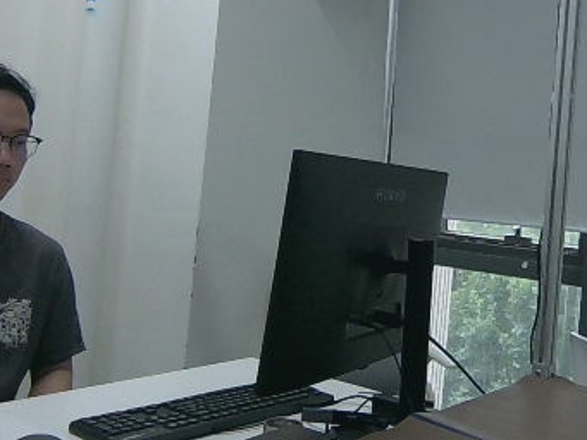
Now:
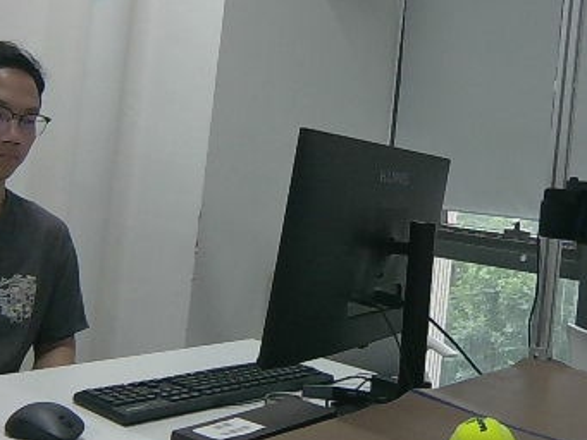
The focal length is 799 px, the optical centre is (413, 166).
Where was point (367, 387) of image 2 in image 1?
[368, 408]
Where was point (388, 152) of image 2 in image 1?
[385, 169]
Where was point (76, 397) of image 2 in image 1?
[72, 427]
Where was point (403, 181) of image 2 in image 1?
[400, 198]
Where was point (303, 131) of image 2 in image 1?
[298, 153]
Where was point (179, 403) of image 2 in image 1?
[177, 430]
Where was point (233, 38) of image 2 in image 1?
[227, 51]
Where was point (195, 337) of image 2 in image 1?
[195, 354]
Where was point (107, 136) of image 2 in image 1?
[102, 153]
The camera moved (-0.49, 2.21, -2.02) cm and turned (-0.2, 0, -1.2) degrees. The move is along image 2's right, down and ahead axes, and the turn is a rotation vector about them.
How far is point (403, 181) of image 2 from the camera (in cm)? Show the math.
Match in image 1: (400, 198)
Lens distortion: small
Corrected for the turn = (400, 198) rotated by (0.2, 0, 1.2) degrees = (399, 195)
Disparity in y = 195 - 181 = 14 px
Pixels from centre = 195 - 166 = 29 px
Depth = (focal length · move down - pixels from centre · move ahead) / disparity = (799 · 2.21 - 29 · (-2.02)) / 14 = (1765.79 - (-58.58)) / 14 = 1824.37 / 14 = 130.3 cm
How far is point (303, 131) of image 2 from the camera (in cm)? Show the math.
Match in image 1: (298, 153)
Lens distortion: small
Corrected for the turn = (298, 153) rotated by (0.2, 0, 1.2) degrees = (298, 148)
Disparity in y = 148 - 131 = 17 px
Pixels from centre = 148 - 166 = -18 px
Depth = (focal length · move down - pixels from centre · move ahead) / disparity = (799 · 2.21 - (-18) · (-2.02)) / 17 = (1765.79 - 36.36) / 17 = 1729.43 / 17 = 101.7 cm
